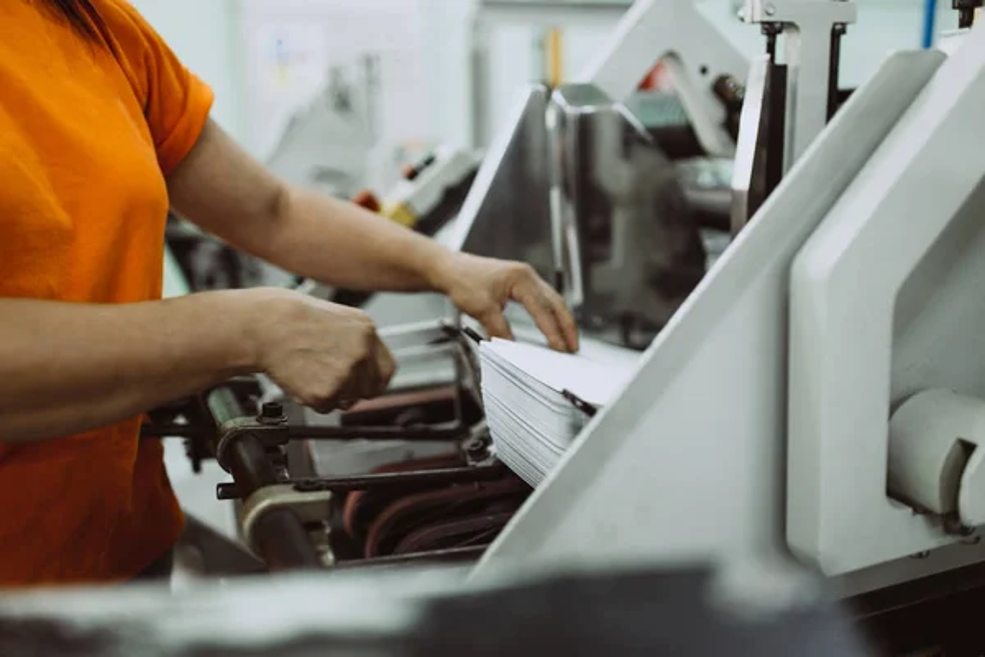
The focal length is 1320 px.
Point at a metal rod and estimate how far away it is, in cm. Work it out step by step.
Position in the image: (383, 480)
Opposite edges: (215, 493), (504, 470)
Apparent size = sqrt((504 - 215)^2 + (493 - 470)^2) = 290 px
Real size ≈ 32.0 cm
Distance from the camera = focal length * real size / apparent size = 1320 * 32.0 / 290 = 145.7 cm
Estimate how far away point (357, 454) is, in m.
1.903
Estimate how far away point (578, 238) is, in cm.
192.1
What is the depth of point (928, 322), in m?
1.285
